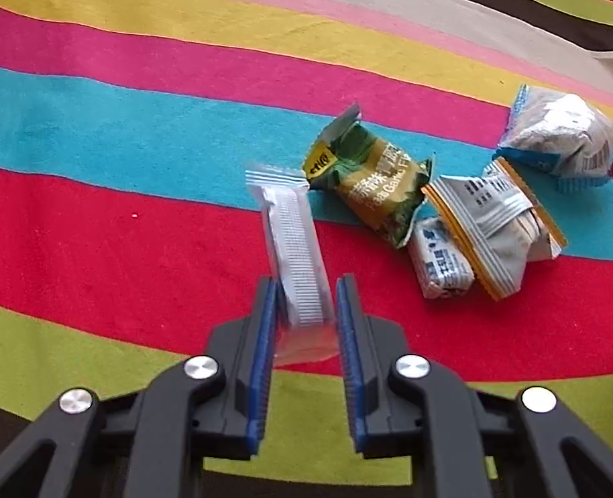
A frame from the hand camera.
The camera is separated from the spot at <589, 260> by 0.194 meters.
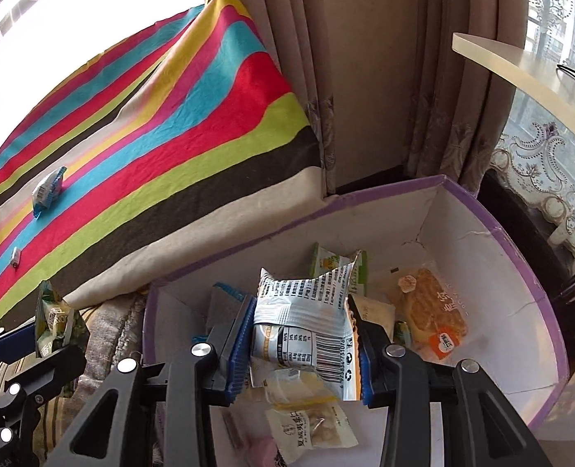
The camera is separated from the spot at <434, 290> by 0.216 meters.
